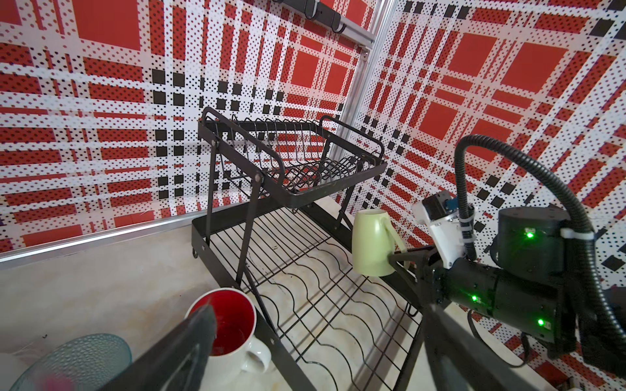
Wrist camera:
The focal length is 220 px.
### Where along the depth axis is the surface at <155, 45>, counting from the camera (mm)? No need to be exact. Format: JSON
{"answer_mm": 351}

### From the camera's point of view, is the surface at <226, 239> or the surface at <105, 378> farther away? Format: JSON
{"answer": "surface at <226, 239>"}

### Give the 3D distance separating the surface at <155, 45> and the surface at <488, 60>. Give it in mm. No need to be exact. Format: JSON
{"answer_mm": 642}

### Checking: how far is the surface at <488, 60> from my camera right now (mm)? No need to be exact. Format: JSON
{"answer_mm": 471}

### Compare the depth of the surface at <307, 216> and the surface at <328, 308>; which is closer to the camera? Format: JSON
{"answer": "surface at <328, 308>"}

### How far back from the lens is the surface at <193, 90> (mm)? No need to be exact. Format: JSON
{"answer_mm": 422}

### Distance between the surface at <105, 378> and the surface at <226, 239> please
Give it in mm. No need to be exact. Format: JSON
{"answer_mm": 265}

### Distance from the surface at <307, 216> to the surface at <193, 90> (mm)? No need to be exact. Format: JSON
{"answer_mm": 378}

